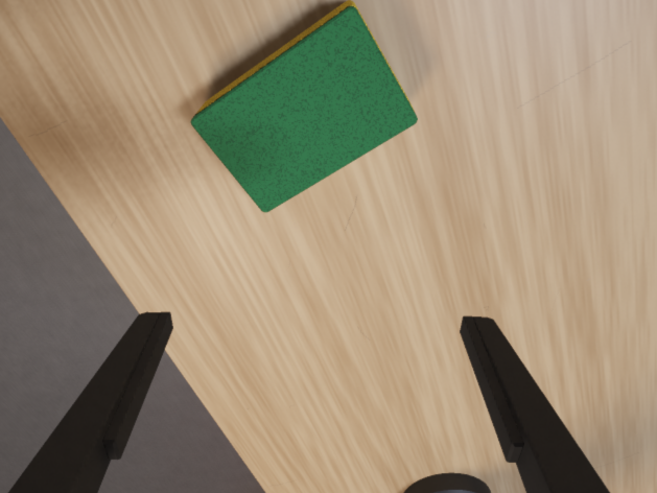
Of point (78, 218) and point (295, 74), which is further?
point (78, 218)

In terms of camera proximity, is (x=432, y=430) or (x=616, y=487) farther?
(x=616, y=487)

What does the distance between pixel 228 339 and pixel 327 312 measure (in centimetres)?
8.1

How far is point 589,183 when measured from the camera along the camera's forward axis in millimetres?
307

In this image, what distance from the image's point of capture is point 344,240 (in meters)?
0.331

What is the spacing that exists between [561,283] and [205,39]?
283mm

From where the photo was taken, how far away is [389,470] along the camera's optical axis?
466 millimetres

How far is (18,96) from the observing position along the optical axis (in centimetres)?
28.1

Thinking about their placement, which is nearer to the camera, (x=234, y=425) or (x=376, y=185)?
(x=376, y=185)

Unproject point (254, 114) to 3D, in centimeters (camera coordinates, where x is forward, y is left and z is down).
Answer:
(25.2, 3.8, -6.8)

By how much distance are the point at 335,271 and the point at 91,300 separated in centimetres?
144.0

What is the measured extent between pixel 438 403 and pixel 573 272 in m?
0.158

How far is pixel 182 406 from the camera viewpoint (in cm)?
182.3

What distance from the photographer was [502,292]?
353mm

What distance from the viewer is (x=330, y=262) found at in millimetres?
340

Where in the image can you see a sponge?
(306, 110)

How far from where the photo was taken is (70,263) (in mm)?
1485

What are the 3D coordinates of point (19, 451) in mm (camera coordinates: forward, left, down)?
(1971, 1238, 822)
